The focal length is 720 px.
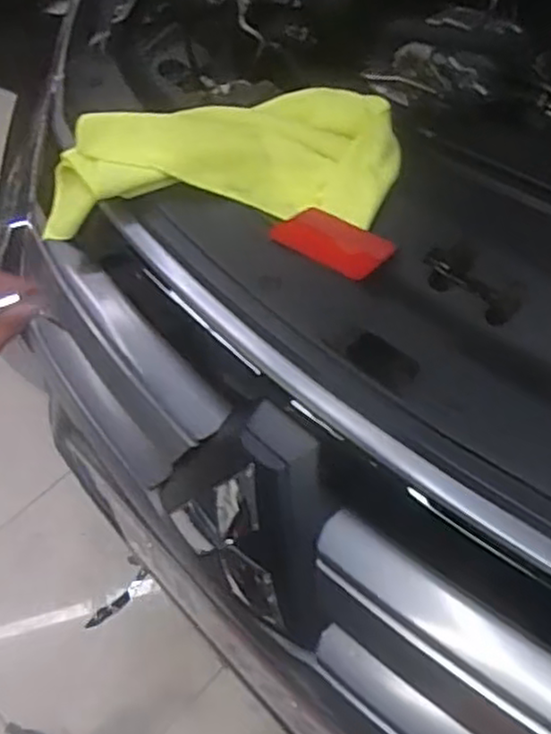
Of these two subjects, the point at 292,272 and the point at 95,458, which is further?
the point at 95,458

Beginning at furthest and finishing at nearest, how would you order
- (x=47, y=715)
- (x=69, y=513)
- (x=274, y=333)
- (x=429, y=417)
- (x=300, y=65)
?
(x=69, y=513), (x=47, y=715), (x=300, y=65), (x=274, y=333), (x=429, y=417)

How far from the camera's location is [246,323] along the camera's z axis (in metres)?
0.630

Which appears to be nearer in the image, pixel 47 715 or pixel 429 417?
pixel 429 417

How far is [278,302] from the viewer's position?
621 mm

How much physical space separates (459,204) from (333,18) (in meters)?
0.568

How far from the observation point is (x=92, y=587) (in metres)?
1.682

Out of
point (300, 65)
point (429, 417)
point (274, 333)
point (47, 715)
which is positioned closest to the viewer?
point (429, 417)

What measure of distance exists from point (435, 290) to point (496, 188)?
0.139 metres

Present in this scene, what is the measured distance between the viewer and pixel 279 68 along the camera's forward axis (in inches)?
38.23

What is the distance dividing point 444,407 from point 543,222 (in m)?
0.228

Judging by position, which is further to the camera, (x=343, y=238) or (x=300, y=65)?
(x=300, y=65)

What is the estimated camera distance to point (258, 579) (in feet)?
1.986

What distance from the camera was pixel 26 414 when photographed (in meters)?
1.806

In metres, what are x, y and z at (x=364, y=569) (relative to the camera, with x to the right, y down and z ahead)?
(0.069, 0.155, 0.562)

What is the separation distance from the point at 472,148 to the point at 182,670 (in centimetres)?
111.2

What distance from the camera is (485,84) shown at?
0.890 meters

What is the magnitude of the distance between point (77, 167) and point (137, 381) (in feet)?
0.774

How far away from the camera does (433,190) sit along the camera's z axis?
2.271 feet

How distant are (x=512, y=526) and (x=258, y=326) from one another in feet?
0.856

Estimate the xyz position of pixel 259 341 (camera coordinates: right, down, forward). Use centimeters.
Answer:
(-1.3, -2.2, 61.2)

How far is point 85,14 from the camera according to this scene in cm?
96.0

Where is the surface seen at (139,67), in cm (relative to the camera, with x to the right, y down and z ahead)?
(-16.8, -37.0, 86.9)
